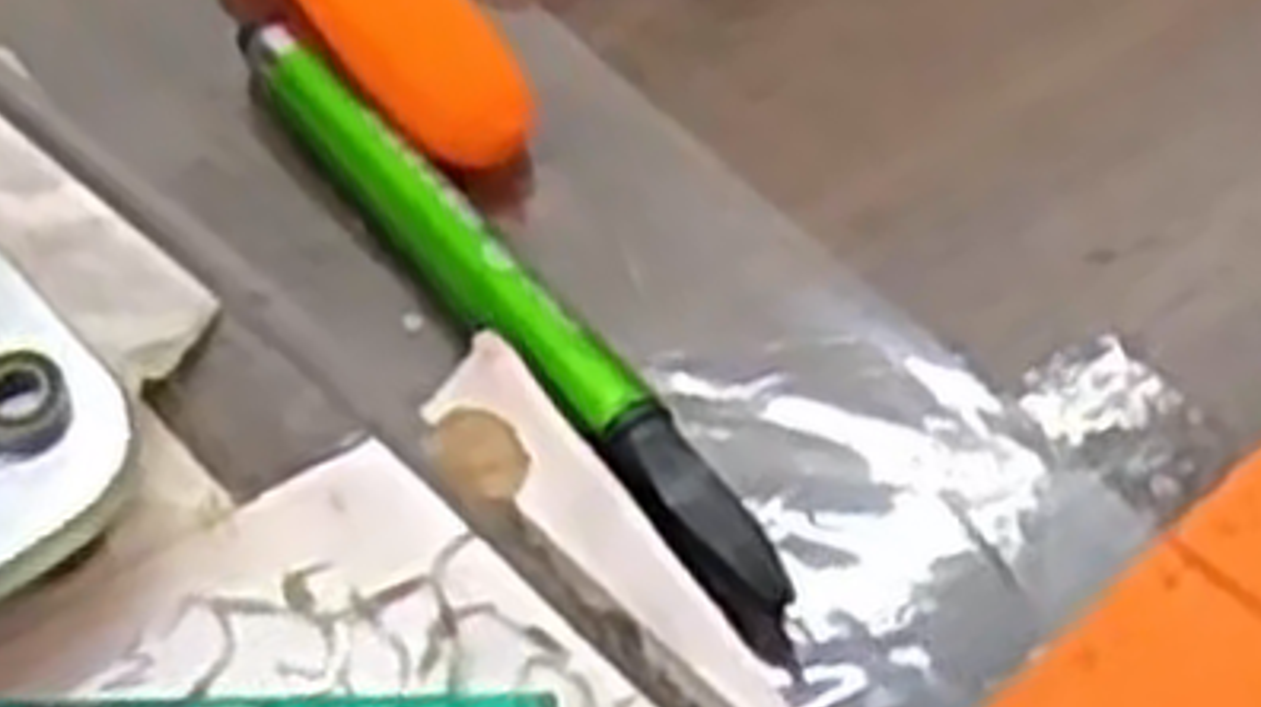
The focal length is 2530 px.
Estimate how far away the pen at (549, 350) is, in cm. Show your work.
Opposite edges: (253, 24), (790, 612)
Physical span parallel to the image plane ≈ 10.1 cm
Apparent span = √((790 − 253)² + (612 − 24)²) = 796 px
Depth = focal length × physical span ÷ apparent span = 2530 × 10.1 ÷ 796 = 32.1 cm
